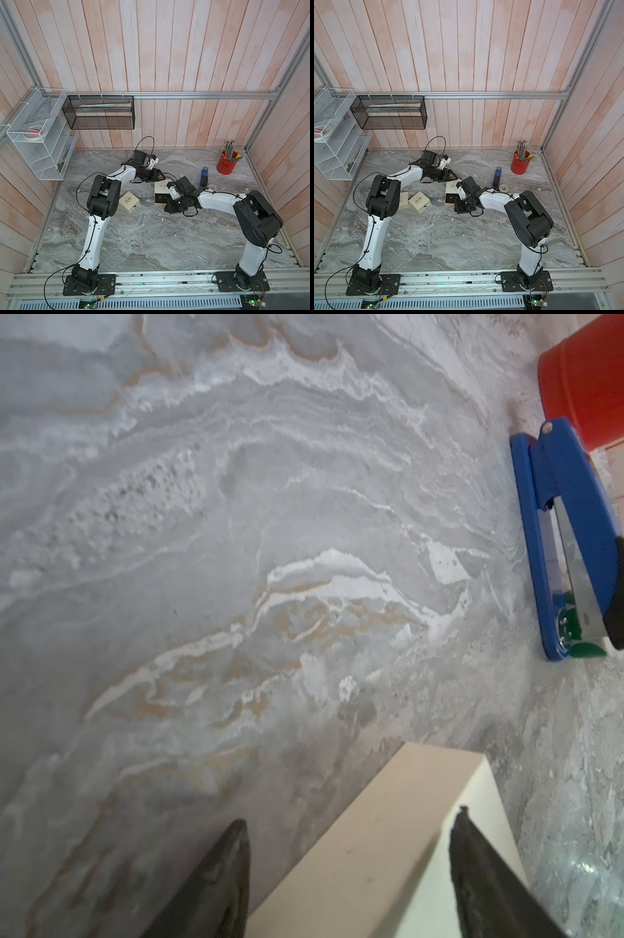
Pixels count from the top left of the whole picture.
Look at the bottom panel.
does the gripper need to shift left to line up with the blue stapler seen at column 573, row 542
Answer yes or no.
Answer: No.
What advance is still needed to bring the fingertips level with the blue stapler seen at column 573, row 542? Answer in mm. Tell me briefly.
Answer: It's 171 millimeters.
